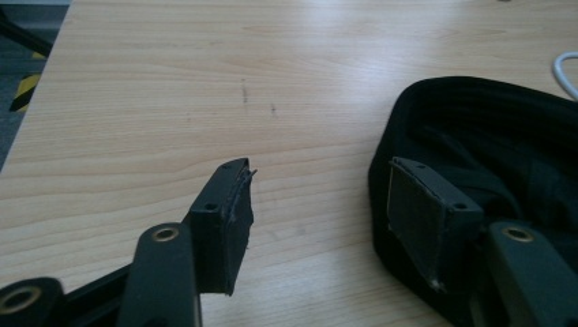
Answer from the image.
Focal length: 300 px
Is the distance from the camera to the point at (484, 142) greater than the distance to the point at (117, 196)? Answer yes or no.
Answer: yes
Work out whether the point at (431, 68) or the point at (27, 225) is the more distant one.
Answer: point at (431, 68)
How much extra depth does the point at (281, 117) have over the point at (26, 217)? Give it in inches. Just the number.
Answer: 2.7
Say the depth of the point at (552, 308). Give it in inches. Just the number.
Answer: 1.8
